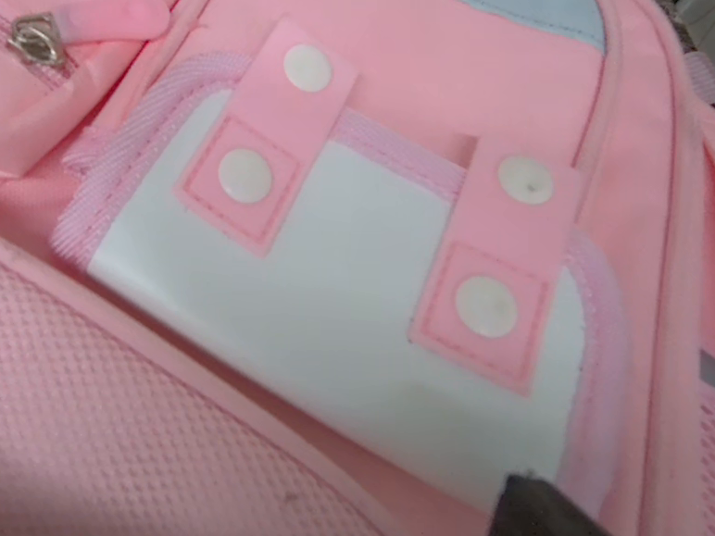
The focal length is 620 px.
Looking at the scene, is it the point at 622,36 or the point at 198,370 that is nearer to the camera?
the point at 198,370

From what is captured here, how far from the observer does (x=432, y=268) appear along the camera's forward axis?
0.488 feet

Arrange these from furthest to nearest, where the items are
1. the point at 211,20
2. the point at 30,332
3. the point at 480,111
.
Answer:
the point at 480,111 → the point at 211,20 → the point at 30,332

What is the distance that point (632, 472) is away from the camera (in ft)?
0.511

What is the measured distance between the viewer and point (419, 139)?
0.169 meters

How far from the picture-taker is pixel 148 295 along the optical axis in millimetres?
123

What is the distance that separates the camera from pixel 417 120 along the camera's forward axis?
0.172 meters

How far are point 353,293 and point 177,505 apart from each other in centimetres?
5.4

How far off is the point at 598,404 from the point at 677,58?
0.419ft

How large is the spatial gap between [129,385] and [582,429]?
0.091 meters

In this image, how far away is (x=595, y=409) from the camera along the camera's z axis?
0.492 ft

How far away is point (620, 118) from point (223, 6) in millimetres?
120

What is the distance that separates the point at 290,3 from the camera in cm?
17.3

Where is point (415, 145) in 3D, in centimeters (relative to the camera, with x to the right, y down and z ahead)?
(1.4, -3.0, 16.6)

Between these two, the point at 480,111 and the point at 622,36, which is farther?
the point at 622,36

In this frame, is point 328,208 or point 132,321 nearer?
point 132,321

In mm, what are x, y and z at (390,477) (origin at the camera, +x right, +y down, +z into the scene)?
(4, 37, 133)

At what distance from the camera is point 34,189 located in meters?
0.129

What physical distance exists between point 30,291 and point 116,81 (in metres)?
0.061

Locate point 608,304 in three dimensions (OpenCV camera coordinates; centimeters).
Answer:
(5.3, 0.6, 16.0)

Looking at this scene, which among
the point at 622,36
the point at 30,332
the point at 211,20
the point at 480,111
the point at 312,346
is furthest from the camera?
the point at 622,36

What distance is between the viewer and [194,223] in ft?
0.428

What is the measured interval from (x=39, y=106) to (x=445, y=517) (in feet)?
0.373
